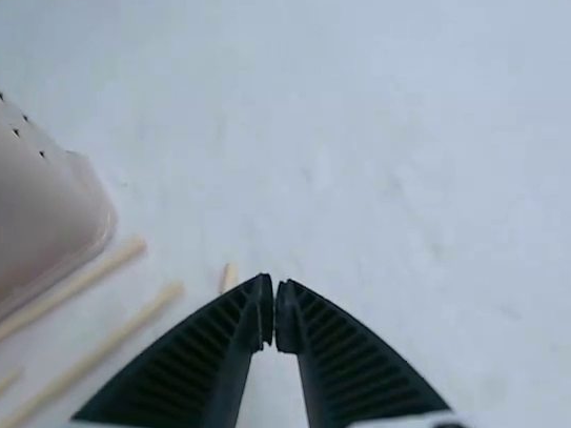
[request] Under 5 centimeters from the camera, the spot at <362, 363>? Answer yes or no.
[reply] no
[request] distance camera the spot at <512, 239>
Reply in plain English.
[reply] Estimated at 20.5 centimeters.
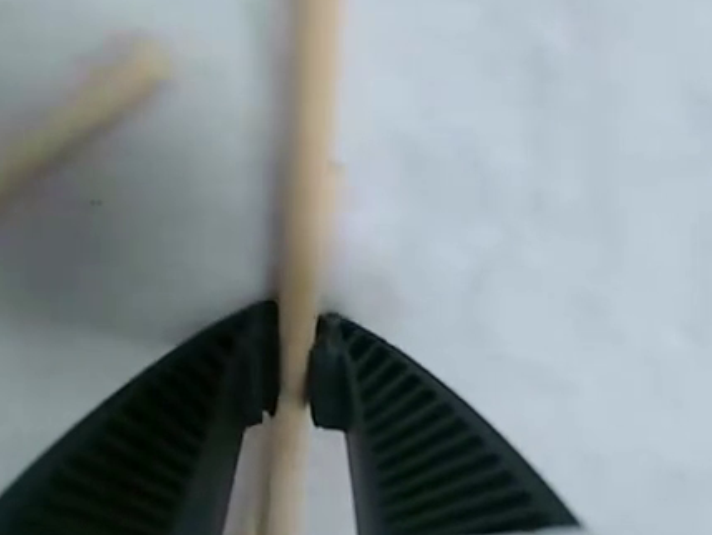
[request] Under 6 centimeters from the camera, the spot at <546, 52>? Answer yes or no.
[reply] no
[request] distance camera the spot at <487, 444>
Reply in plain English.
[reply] Estimated at 10.0 centimeters.
